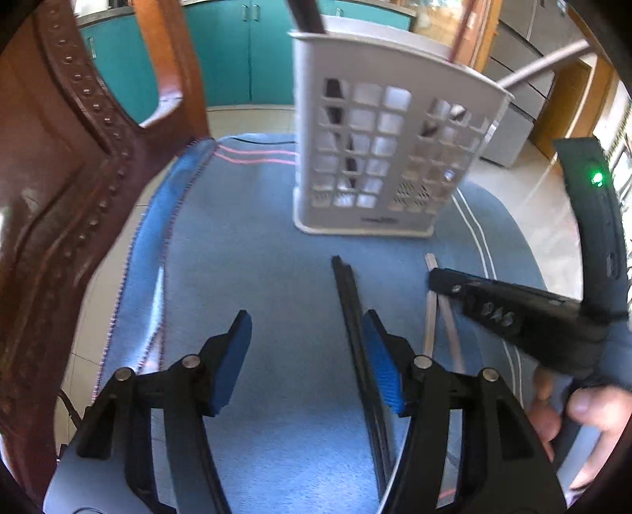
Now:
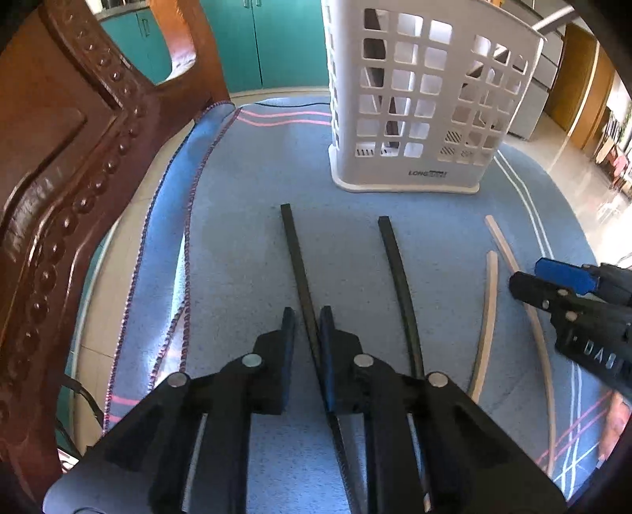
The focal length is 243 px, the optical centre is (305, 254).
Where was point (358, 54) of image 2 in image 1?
[318, 120]
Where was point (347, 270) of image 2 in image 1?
[296, 306]
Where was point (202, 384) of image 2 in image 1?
on the gripper
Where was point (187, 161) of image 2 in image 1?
[168, 194]
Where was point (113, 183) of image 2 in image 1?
[105, 221]
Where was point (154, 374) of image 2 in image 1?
hidden
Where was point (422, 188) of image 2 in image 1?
[374, 233]
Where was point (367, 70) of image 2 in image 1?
[325, 134]
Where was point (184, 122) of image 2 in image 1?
[167, 161]
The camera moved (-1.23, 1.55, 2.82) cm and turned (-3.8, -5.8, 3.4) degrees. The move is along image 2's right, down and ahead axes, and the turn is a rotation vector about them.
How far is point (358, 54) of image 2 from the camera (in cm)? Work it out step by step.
Match in image 1: (318, 120)
Lens distortion: too large to triangulate
Depth by eye: about 9.0 cm
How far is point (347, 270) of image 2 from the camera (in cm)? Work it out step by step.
Match in image 1: (296, 306)
Lens distortion: small
Corrected for the turn = (296, 306) rotated by (3.8, 5.8, -3.4) degrees = (323, 289)
Shift in x = 323 - 347 = -24 px
Pixels from centre = 323 - 305 = 18 px
Depth = (focal length * move right - pixels from centre * move ahead) / shift = (243 * (-1.23) - 18 * 2.82) / (-24) = (-298.89 - 50.76) / (-24) = -349.65 / (-24) = 14.6 cm
